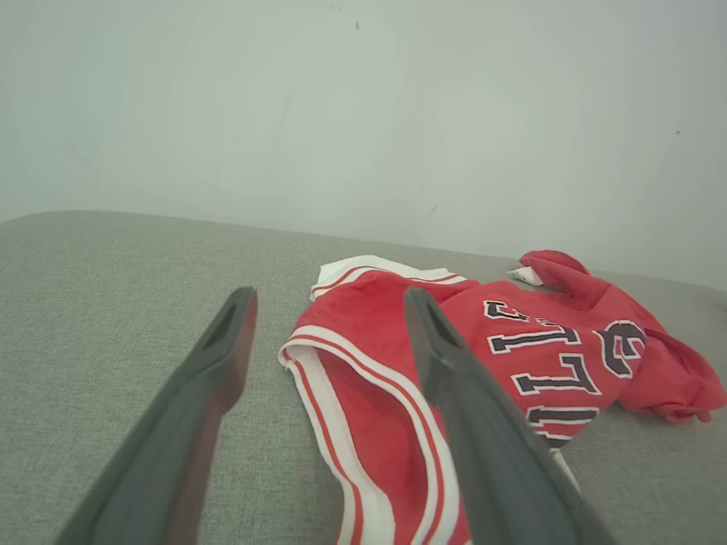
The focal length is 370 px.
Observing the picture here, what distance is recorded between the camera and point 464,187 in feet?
2.148

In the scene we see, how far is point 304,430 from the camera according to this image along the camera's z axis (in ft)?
0.670

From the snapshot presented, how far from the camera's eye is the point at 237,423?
0.197 metres

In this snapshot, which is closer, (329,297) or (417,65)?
(329,297)

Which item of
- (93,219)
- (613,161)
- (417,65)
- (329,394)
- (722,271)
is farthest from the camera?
(722,271)

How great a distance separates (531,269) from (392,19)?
391mm

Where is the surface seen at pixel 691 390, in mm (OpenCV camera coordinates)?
(228, 82, 267)

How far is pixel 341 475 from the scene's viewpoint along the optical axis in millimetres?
175

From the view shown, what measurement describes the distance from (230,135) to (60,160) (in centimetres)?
27.5

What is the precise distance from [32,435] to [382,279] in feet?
0.764

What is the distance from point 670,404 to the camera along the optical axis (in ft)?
0.846

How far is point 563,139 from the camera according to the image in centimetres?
64.4

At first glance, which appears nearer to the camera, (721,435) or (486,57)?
(721,435)

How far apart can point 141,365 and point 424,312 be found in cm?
20.1

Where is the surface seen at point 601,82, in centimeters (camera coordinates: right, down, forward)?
(37.2, -29.9, 61.2)

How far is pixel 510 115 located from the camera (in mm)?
612

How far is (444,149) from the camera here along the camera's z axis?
619 mm

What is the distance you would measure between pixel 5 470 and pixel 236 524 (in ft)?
0.386

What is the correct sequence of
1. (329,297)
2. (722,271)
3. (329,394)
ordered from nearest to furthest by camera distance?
1. (329,394)
2. (329,297)
3. (722,271)

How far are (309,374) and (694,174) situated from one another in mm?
840

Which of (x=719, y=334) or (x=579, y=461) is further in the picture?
(x=719, y=334)

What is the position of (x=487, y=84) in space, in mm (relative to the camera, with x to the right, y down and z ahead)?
(187, -286, 584)

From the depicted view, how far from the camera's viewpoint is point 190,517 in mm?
58
